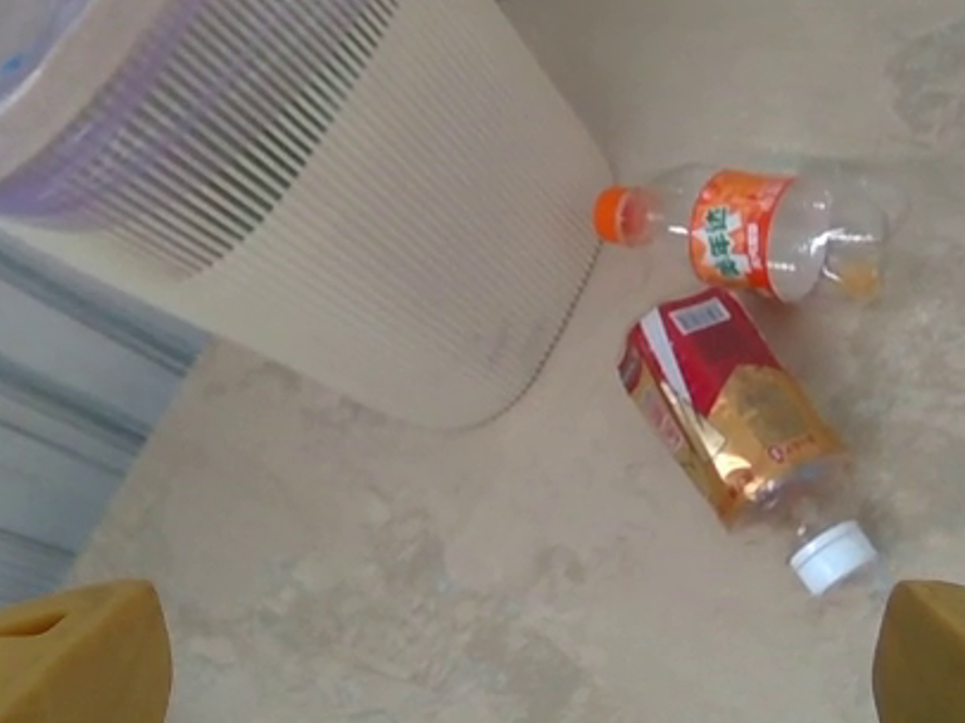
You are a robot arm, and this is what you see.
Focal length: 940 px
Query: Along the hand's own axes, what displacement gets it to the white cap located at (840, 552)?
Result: Right: 12.0 centimeters; down: 17.7 centimeters; forward: 20.4 centimeters.
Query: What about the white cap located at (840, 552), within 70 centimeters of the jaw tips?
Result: Yes.
